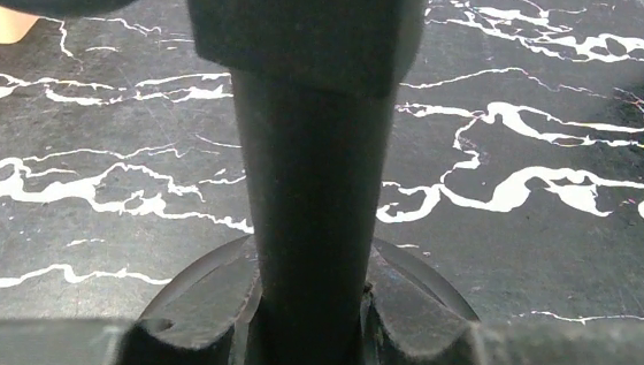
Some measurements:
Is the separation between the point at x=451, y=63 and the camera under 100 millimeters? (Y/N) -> N
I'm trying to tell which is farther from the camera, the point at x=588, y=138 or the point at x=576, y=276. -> The point at x=588, y=138
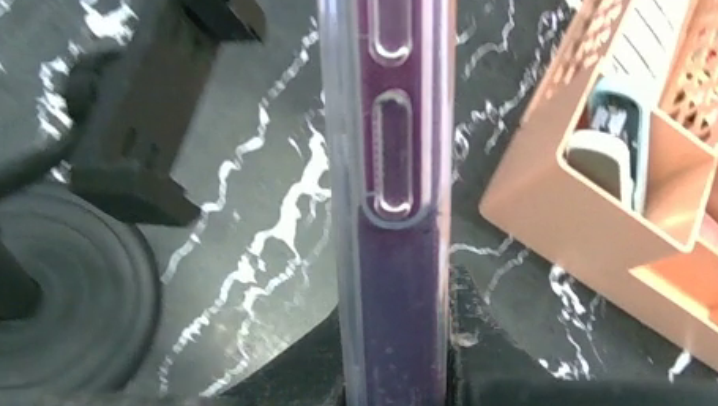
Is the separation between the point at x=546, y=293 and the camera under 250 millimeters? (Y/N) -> N
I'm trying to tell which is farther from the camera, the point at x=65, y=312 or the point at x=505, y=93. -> The point at x=505, y=93
